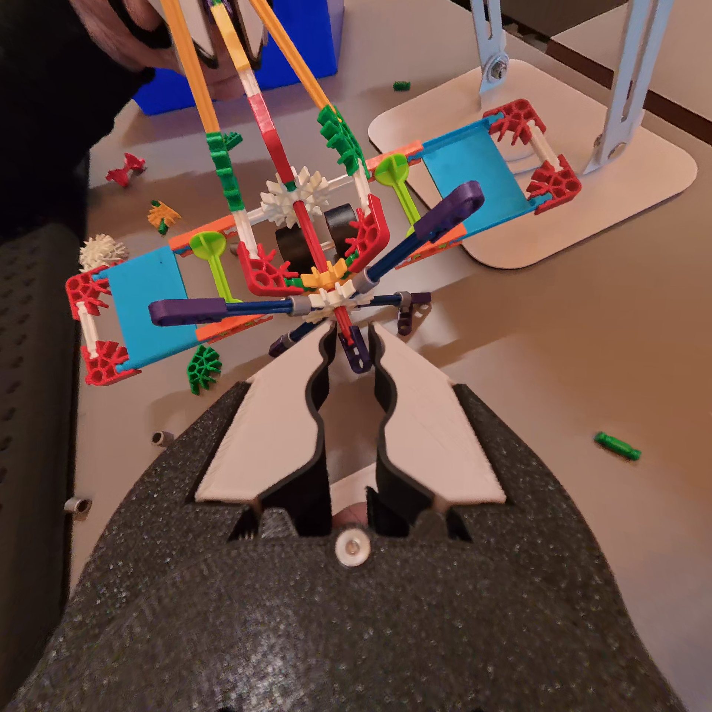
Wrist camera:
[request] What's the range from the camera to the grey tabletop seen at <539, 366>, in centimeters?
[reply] Looks like 17 centimeters.
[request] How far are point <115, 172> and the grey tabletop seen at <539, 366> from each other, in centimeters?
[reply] Just about 46 centimeters.
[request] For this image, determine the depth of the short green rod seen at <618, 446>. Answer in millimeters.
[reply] It's roughly 146 millimeters from the lens.
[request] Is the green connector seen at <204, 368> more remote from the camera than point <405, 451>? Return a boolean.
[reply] True
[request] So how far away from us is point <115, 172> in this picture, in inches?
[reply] Estimated at 13 inches.
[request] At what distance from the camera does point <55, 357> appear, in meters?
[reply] It's about 0.23 meters away.
